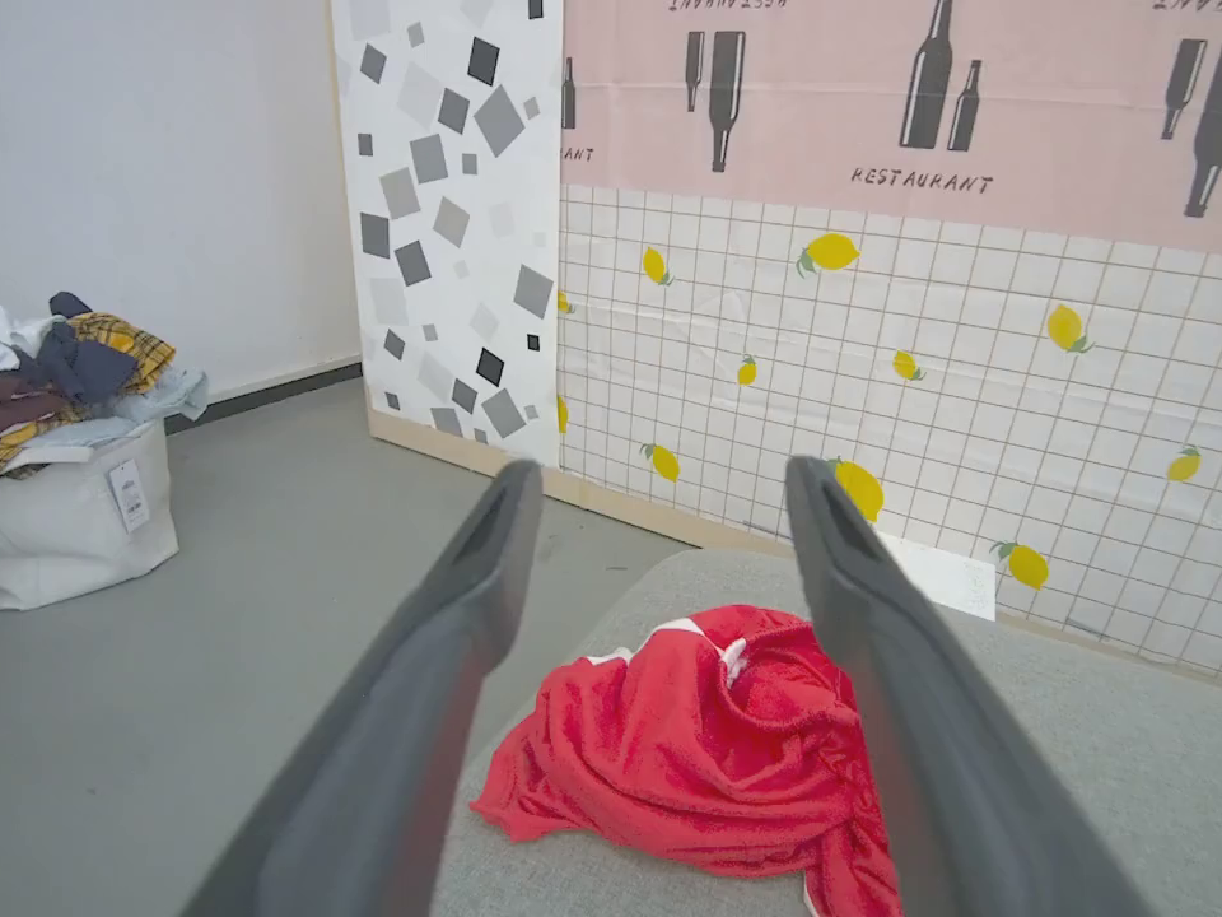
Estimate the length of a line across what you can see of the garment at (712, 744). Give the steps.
Real size ~ 14.5 cm
Endpoints: (684, 861), (746, 606)
Apparent size = sqrt((746 - 684)**2 + (861 - 606)**2) = 262 px
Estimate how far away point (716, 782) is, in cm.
28.9
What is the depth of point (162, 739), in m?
0.762
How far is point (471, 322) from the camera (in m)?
1.234
